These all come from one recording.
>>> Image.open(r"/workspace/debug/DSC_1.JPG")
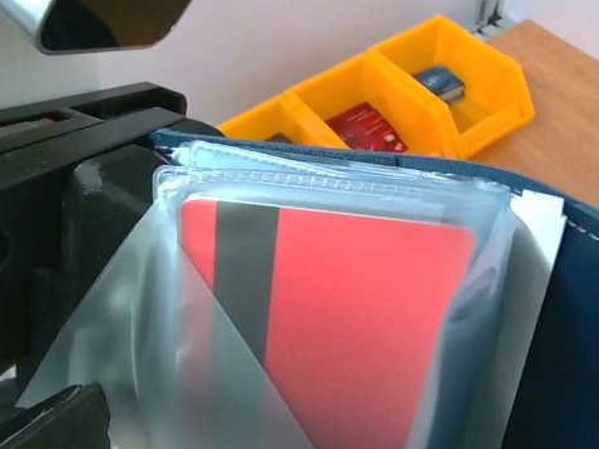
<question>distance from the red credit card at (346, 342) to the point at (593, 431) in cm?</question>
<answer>4.4 centimetres.</answer>
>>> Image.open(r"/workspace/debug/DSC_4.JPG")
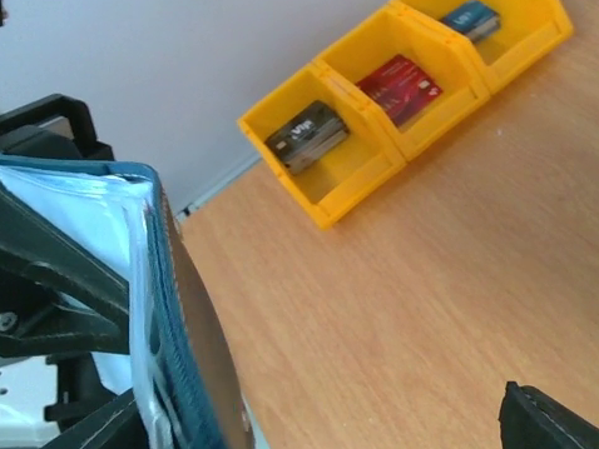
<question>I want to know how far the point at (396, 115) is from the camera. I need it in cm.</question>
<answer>60.4 centimetres.</answer>
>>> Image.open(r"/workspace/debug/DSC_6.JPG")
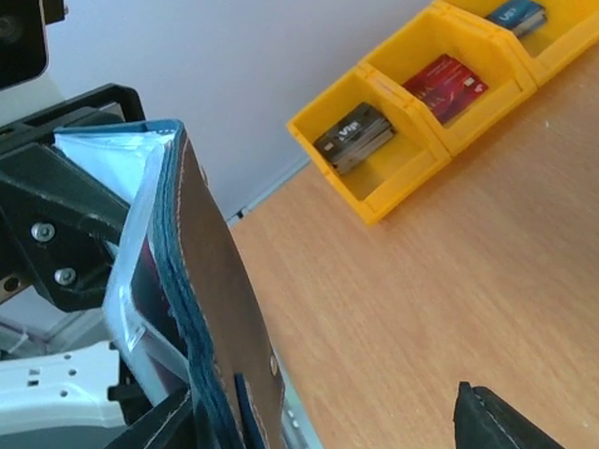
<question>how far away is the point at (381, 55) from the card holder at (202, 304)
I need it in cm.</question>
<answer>59.7 centimetres.</answer>
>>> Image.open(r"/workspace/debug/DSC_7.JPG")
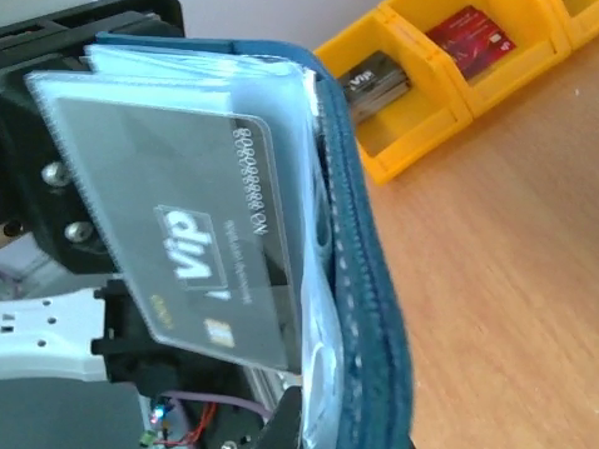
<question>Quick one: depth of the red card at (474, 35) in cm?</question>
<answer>57.7 centimetres.</answer>
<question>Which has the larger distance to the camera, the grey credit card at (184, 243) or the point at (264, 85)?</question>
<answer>The grey credit card at (184, 243).</answer>
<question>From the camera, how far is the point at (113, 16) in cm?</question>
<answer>16.1 centimetres.</answer>
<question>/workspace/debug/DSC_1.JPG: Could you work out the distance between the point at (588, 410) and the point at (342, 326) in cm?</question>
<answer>4.4 centimetres.</answer>
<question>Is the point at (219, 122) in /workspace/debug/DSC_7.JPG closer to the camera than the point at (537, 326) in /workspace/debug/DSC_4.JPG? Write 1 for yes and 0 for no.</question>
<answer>1</answer>
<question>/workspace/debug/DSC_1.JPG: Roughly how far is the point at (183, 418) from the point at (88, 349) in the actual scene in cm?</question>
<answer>2.4 centimetres.</answer>
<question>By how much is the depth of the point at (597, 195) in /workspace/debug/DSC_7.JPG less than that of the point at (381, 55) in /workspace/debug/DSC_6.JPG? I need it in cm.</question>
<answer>19.7 centimetres.</answer>
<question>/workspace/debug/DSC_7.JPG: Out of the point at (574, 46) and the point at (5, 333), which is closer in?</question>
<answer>The point at (5, 333).</answer>
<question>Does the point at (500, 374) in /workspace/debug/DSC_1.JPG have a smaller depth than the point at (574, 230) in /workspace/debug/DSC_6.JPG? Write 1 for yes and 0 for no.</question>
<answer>1</answer>
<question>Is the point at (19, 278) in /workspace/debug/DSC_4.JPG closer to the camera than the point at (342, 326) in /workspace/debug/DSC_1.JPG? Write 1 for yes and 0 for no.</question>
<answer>0</answer>
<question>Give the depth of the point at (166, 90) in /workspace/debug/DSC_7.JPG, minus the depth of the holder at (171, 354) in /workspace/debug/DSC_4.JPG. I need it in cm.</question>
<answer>2.1 centimetres.</answer>
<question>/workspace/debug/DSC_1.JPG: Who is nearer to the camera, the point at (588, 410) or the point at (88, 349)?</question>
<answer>The point at (588, 410).</answer>
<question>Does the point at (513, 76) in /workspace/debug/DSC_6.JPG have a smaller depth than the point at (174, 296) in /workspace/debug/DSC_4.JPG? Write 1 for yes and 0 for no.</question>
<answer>0</answer>
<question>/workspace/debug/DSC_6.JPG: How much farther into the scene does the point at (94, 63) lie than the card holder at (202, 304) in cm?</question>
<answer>49.0 centimetres.</answer>
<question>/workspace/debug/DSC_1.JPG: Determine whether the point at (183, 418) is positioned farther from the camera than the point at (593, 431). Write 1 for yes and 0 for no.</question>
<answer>1</answer>
